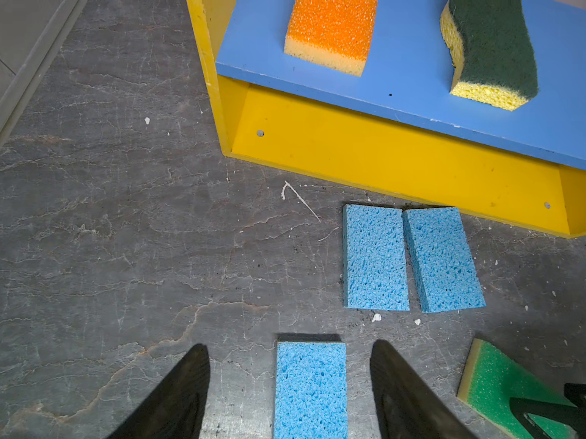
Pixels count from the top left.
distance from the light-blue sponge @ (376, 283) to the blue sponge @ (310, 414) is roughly 0.146m
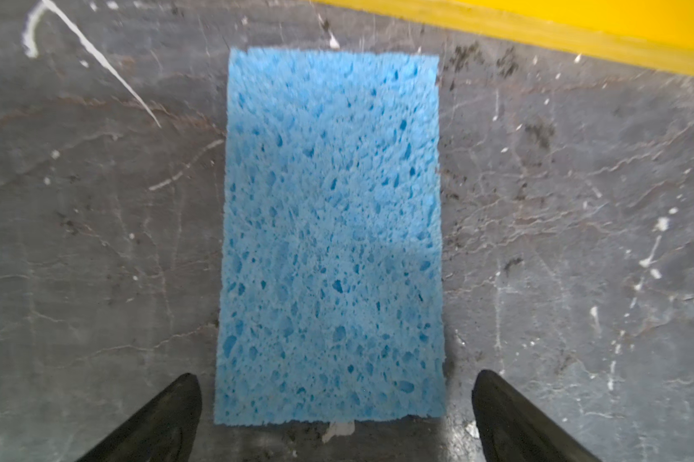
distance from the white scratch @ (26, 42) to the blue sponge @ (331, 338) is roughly 0.158m
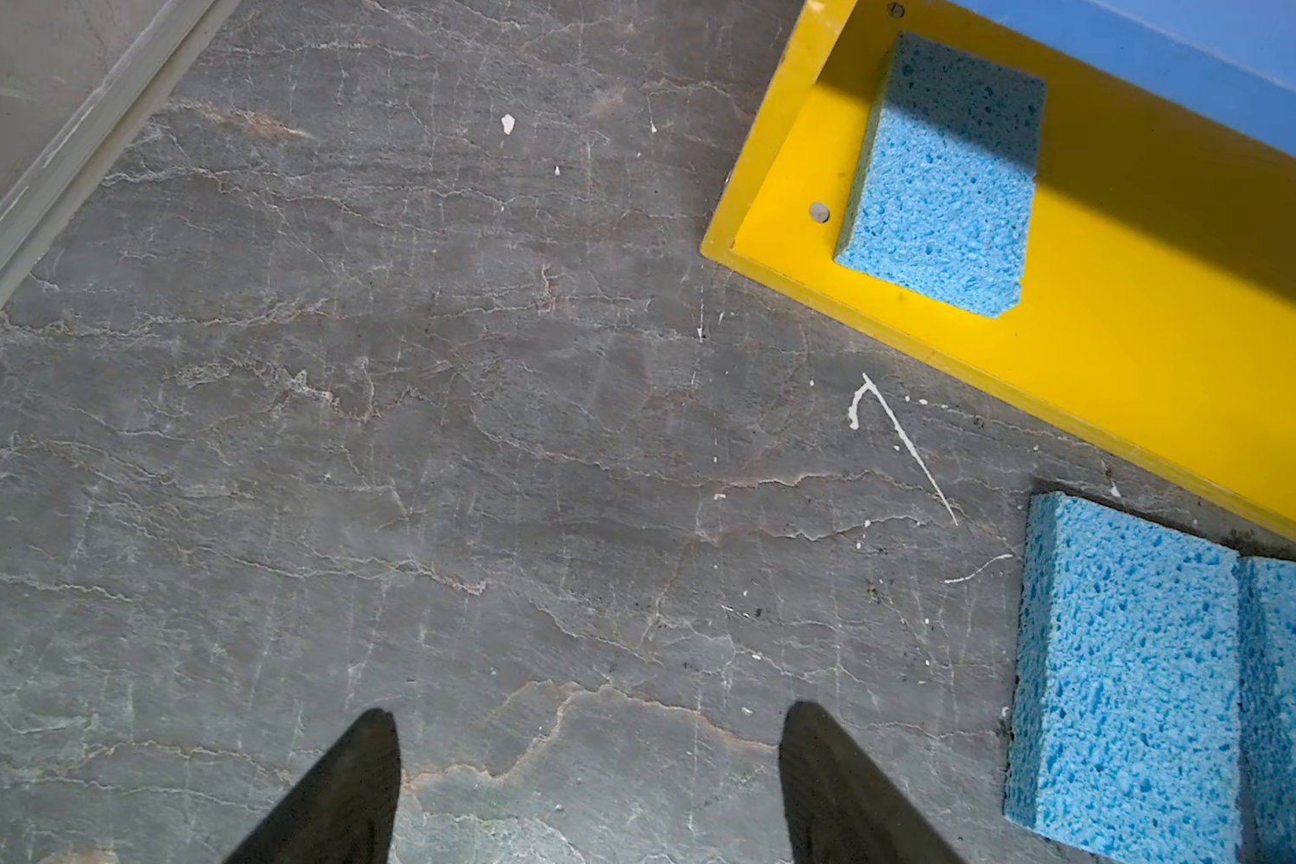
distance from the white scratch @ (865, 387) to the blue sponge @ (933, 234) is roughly 0.068m
